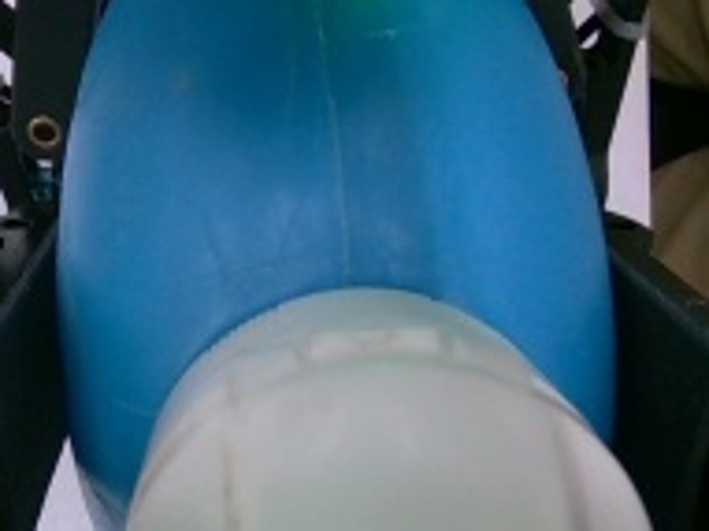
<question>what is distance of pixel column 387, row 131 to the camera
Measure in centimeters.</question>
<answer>7.3</answer>
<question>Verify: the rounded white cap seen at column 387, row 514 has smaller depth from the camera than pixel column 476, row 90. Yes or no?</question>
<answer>Yes.</answer>
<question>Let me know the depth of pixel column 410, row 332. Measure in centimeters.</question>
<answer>6.2</answer>
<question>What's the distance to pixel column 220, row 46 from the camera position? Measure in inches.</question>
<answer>2.8</answer>
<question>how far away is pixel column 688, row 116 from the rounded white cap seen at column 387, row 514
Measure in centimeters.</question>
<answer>52.7</answer>
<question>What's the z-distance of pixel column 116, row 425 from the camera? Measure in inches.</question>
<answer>2.9</answer>
